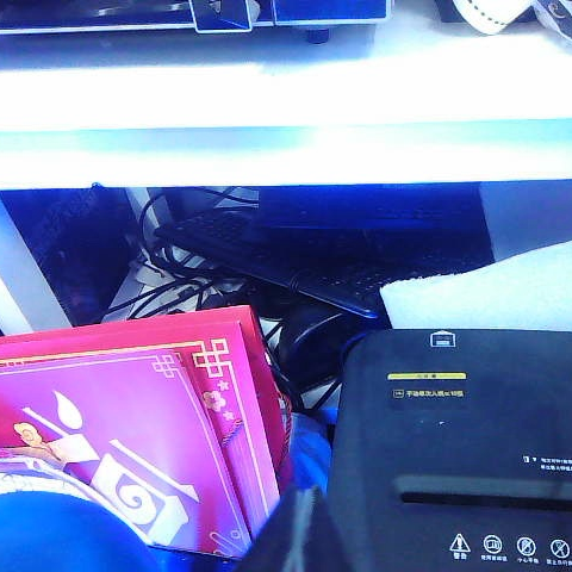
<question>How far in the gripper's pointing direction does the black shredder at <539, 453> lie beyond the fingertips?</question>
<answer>Moving straight along its axis, the tool tip reaches the level of the black shredder at <539, 453> after 22.8 cm.</answer>
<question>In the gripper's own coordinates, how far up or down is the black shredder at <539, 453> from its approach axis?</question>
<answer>The up/down move of the end effector in its own frame that lines it up with the black shredder at <539, 453> is 24.5 cm down.</answer>
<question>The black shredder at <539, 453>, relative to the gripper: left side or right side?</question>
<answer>Aligning the TCP with the black shredder at <539, 453> requires a shift to the right.</answer>
